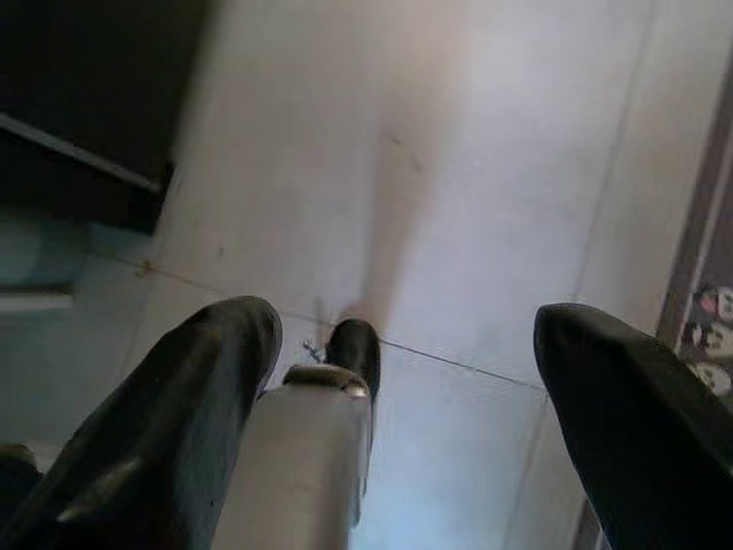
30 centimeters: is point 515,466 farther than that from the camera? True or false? True
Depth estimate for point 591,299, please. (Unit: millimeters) 626 millimeters
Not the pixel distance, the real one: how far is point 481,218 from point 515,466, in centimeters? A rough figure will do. 34 centimeters
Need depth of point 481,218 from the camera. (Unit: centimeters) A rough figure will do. 65 centimeters
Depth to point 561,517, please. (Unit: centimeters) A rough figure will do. 62 centimeters
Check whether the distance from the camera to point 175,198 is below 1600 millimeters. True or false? True
